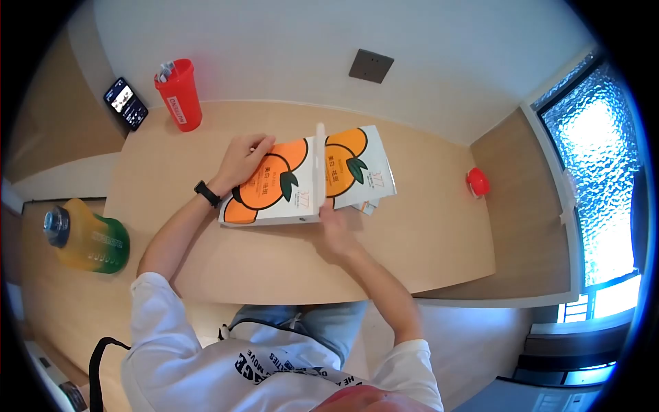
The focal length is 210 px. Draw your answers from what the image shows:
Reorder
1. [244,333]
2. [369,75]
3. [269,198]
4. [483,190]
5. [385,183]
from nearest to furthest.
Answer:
1. [385,183]
2. [269,198]
3. [369,75]
4. [244,333]
5. [483,190]

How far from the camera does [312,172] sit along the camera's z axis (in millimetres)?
333

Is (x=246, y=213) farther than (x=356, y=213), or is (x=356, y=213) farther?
(x=356, y=213)

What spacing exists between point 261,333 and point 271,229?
31.2 cm

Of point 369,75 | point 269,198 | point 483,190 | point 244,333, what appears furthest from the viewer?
point 483,190

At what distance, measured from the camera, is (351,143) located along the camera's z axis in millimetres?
329

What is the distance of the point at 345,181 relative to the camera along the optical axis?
325 mm

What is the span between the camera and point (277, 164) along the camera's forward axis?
0.359 meters

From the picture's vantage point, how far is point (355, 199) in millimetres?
321

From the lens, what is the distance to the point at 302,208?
0.326 m

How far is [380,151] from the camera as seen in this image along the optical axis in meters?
0.314

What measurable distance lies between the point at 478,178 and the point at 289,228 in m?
0.657

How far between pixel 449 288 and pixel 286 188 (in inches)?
25.00

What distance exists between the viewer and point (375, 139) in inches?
12.63

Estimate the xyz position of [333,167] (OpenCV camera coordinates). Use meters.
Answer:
(0.016, -0.083, 0.333)

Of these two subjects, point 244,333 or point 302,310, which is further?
point 302,310

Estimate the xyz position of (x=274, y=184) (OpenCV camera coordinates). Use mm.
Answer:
(-84, -60, 352)

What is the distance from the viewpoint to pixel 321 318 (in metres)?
0.571

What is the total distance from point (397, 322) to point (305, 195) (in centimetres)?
30.5

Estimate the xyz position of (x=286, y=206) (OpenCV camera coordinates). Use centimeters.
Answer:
(-5.9, -2.1, 33.3)

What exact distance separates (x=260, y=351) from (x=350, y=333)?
31.2 centimetres

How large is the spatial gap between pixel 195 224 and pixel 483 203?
83.6 centimetres

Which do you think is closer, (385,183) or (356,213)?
(385,183)
